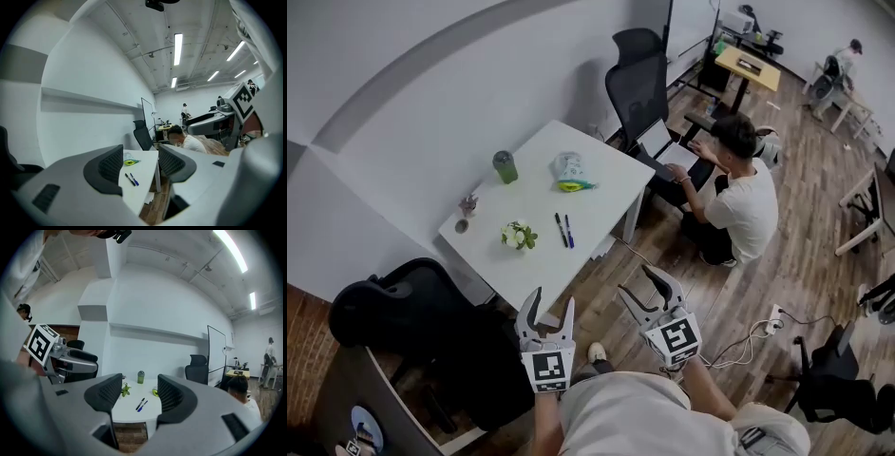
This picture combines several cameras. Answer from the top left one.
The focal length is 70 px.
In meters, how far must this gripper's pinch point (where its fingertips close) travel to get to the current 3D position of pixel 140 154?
0.74

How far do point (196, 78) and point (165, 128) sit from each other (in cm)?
440.2

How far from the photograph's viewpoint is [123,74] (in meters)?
1.30

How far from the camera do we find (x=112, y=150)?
71 mm

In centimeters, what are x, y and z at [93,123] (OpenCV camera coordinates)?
(-57.9, 14.6, 70.4)

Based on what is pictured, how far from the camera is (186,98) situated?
4.34m

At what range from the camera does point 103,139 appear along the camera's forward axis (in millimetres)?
796

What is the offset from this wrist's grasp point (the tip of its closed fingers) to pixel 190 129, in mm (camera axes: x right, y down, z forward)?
(118, -10, 33)

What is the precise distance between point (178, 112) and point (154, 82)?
2.70m

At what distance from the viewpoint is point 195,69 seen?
2657mm

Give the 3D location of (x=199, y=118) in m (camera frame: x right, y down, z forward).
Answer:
(0.185, 0.021, 0.172)

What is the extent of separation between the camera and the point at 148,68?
240.3cm

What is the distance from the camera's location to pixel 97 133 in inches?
28.80

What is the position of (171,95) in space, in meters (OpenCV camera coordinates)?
(2.349, -1.245, 4.740)

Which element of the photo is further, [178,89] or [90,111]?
[178,89]

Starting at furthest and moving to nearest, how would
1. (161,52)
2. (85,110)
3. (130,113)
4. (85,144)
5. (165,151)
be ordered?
(161,52)
(130,113)
(85,110)
(85,144)
(165,151)

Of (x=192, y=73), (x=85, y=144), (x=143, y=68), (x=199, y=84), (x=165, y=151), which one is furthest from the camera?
(x=199, y=84)

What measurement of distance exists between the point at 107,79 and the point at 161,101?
4578 mm

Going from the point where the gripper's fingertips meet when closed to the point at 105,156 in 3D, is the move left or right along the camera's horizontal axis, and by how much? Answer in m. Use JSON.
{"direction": "left", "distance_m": 0.044}

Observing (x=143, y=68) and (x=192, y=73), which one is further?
(x=192, y=73)

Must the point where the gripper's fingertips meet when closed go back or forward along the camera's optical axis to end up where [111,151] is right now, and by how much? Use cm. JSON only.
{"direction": "back", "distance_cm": 4.1}

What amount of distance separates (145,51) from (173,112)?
413.3 cm

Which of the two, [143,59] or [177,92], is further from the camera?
[177,92]

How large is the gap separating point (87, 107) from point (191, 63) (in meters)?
4.21

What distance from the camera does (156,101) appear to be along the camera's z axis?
503.5 centimetres

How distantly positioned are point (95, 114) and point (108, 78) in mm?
532

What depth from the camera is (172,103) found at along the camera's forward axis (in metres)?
4.65
